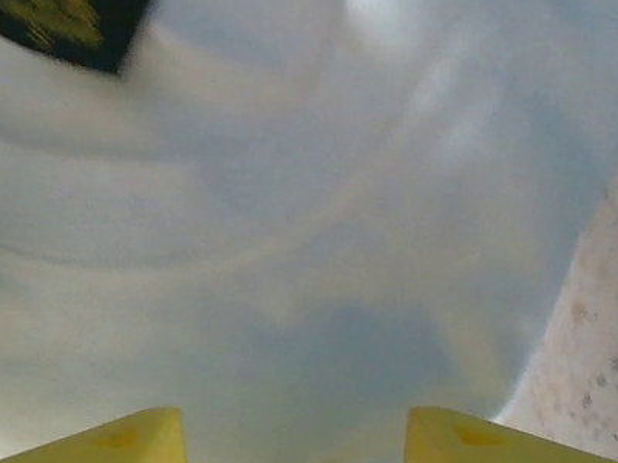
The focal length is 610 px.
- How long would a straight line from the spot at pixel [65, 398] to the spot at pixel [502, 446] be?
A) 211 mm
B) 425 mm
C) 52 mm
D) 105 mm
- D
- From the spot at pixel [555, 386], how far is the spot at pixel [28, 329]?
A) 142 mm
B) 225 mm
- A
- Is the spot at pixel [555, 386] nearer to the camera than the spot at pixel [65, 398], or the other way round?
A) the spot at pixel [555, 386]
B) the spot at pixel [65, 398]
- B
